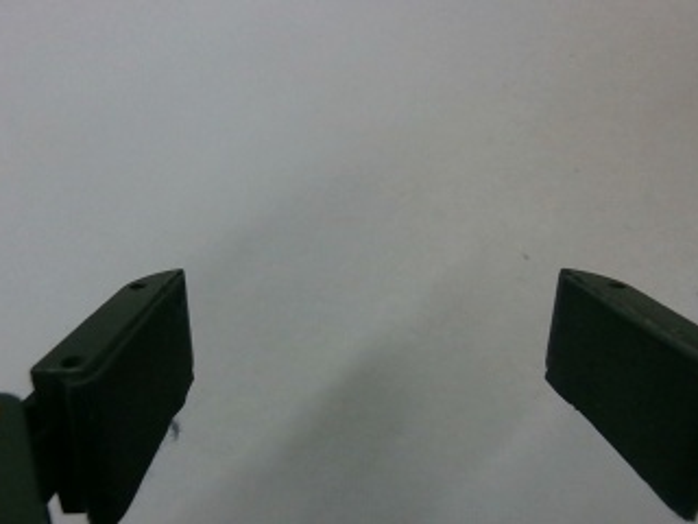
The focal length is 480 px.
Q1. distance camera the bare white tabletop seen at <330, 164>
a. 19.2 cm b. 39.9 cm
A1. a

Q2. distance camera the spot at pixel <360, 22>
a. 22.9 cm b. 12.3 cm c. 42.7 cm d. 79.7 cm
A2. a

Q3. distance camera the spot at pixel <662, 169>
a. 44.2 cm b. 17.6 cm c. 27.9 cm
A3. b

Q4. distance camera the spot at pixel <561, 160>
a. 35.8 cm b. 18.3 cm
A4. b

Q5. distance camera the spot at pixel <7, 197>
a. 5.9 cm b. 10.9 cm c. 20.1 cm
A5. c

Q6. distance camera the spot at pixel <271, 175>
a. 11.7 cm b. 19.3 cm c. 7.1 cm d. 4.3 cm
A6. b

